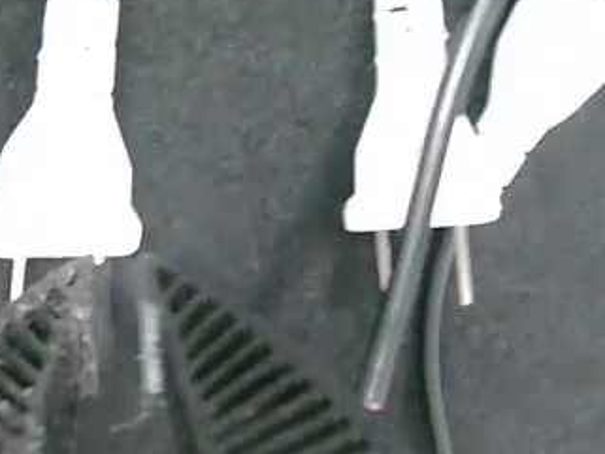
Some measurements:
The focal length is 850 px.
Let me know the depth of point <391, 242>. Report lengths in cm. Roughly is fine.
16 cm

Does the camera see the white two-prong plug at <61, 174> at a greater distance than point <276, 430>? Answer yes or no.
yes

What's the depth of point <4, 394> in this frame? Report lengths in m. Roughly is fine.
0.10 m

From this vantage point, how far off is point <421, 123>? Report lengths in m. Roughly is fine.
0.15 m

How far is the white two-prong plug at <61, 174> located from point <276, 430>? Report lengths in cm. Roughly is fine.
5 cm

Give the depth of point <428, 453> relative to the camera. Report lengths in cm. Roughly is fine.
18 cm

